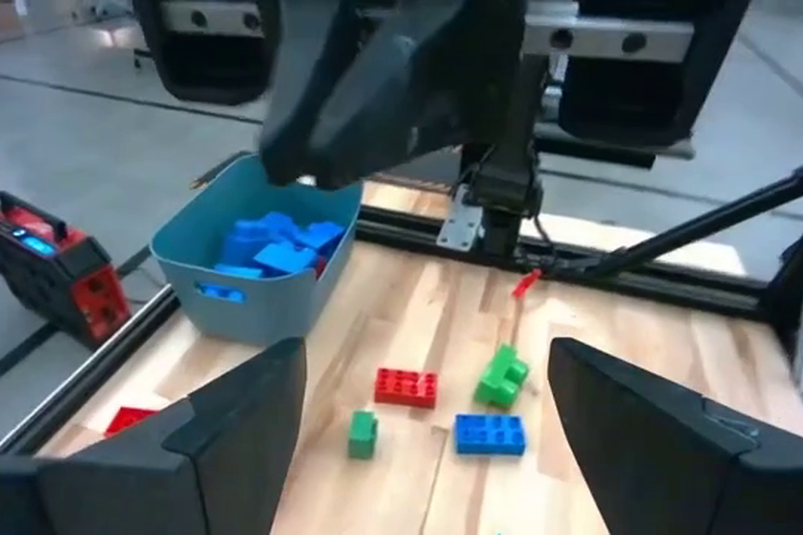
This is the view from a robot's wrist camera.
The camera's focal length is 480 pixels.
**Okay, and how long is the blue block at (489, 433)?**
6.4 centimetres

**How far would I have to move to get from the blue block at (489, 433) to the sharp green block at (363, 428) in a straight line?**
12.0 centimetres

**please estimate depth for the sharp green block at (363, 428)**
44.3 centimetres

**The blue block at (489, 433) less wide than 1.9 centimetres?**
nope

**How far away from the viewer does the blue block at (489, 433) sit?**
45.4 centimetres

